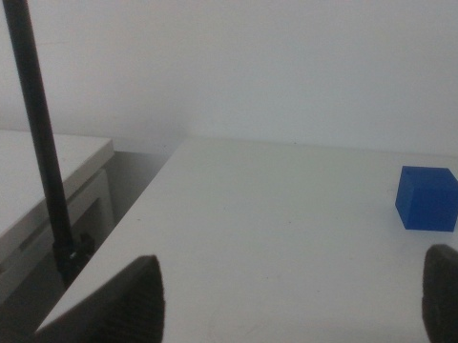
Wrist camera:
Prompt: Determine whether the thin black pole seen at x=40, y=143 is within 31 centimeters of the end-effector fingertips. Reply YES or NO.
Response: NO

